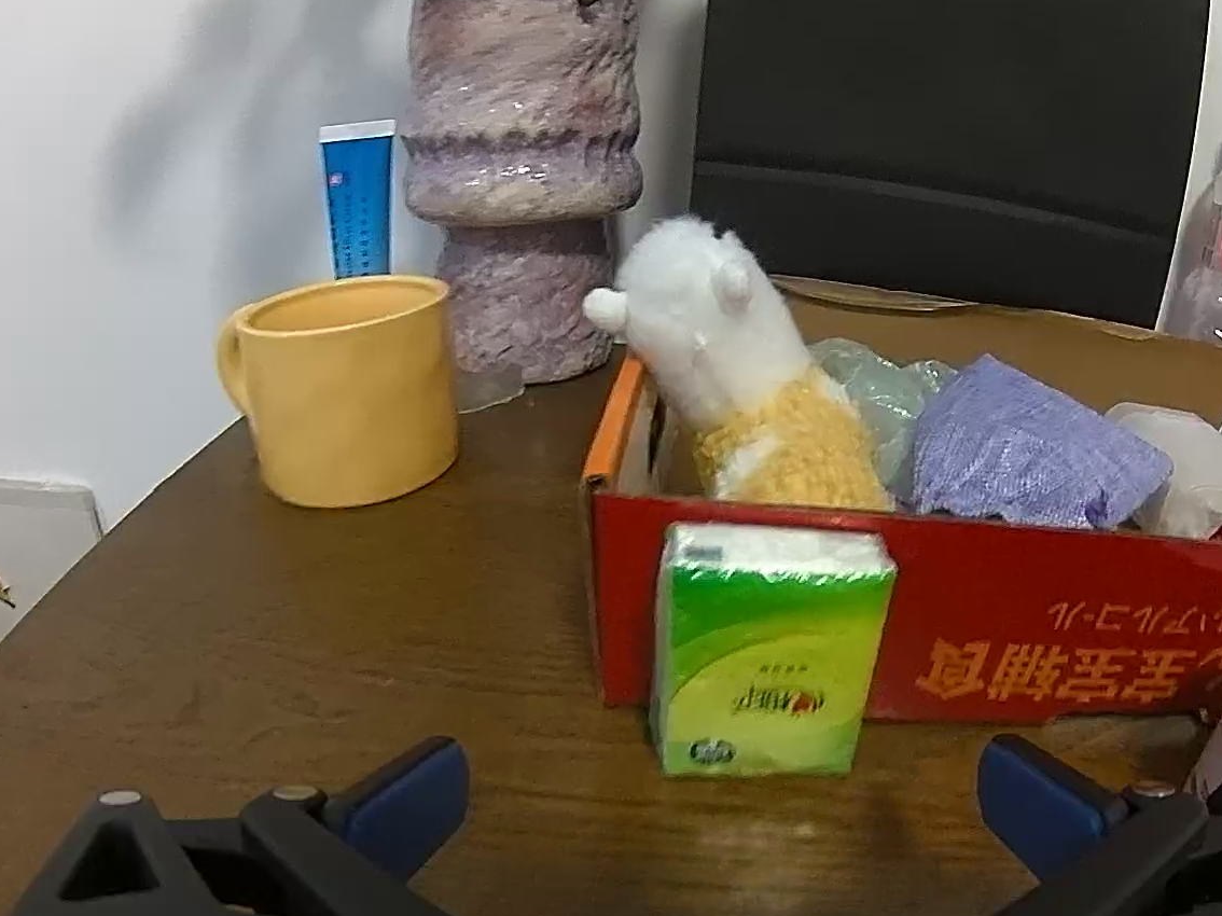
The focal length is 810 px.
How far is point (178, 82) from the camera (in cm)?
42.7
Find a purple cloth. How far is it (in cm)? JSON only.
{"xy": [1026, 449], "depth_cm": 26.1}
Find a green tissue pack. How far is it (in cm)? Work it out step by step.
Position in the image: (766, 653)
Endpoints: (656, 648), (876, 659)
Size in the image = √((876 − 656)² + (659 − 648)²) = 220 px
Real size ≈ 5.1 cm
Depth = focal length × real size / size in the image = 810 × 5.1 / 220 = 18.8 cm
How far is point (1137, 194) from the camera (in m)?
0.347
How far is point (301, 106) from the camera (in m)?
0.445
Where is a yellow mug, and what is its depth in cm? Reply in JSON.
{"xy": [346, 388], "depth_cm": 28.4}
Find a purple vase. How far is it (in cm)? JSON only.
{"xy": [518, 163], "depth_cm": 35.7}
